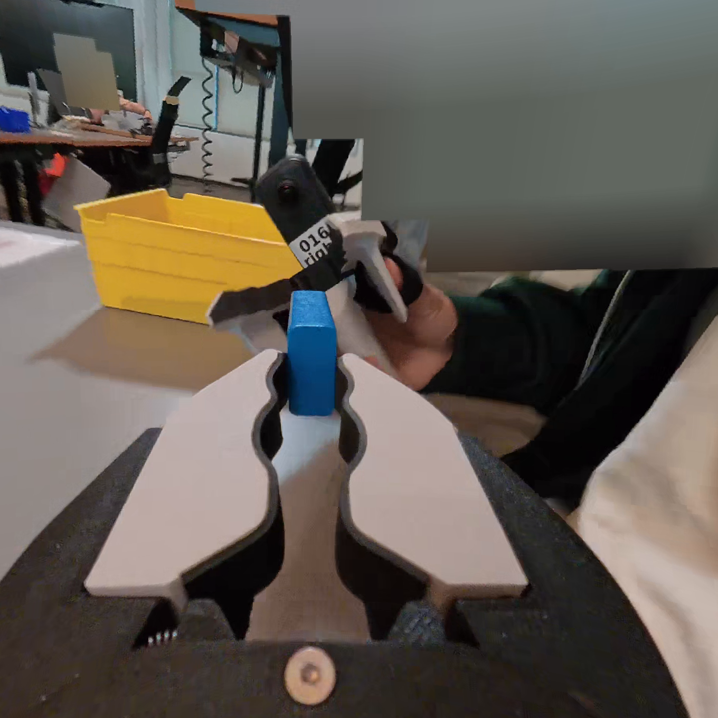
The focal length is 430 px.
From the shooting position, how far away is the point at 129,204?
489 mm

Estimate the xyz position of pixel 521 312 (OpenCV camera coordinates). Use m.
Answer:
(0.127, -0.035, 0.359)

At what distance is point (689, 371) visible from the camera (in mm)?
243

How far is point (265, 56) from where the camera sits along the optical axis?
2018 mm

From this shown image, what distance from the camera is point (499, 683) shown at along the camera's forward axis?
4.9cm

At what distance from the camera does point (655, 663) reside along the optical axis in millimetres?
56

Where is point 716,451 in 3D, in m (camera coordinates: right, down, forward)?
(0.173, 0.047, 0.225)

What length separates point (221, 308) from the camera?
8.14 inches

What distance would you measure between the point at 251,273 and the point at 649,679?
415 mm

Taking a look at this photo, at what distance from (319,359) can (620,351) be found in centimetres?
24.5

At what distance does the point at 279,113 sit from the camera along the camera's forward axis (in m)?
1.737

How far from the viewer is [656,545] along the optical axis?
241 millimetres

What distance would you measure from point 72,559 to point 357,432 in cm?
5.7

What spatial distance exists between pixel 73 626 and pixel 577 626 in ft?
0.228

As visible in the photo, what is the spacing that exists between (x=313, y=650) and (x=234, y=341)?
407 mm

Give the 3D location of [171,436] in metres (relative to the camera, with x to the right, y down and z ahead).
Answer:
(-0.041, 0.017, 0.087)

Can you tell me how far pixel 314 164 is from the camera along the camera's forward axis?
1.992m
